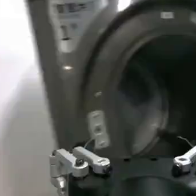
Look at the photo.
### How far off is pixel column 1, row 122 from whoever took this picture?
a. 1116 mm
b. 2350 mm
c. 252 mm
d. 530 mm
a. 1116 mm

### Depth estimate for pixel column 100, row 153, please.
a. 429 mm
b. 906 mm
a. 429 mm

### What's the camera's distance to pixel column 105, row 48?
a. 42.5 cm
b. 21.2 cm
a. 42.5 cm

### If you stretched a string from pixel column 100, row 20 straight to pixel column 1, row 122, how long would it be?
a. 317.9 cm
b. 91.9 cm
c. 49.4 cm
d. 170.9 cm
b. 91.9 cm

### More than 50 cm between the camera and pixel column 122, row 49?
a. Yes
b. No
b. No

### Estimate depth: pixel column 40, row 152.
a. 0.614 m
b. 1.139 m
b. 1.139 m

